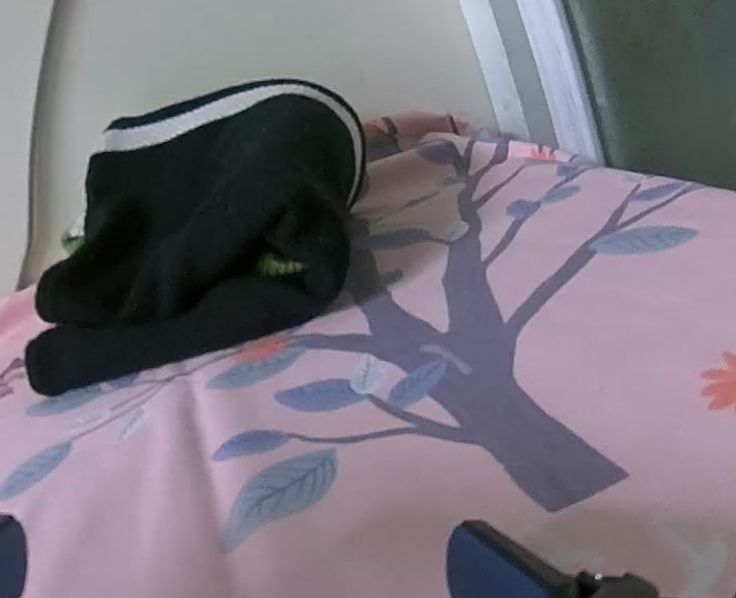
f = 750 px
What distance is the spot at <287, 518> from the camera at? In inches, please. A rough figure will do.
8 inches or so.
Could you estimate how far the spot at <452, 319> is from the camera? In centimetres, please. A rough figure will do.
Maybe 29 centimetres.
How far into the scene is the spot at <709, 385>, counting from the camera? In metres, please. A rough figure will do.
Approximately 0.20 metres.
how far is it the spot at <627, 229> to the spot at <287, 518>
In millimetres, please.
Looks like 191 millimetres.
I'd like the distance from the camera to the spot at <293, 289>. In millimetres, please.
It's about 326 millimetres away.
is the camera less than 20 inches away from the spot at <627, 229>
yes
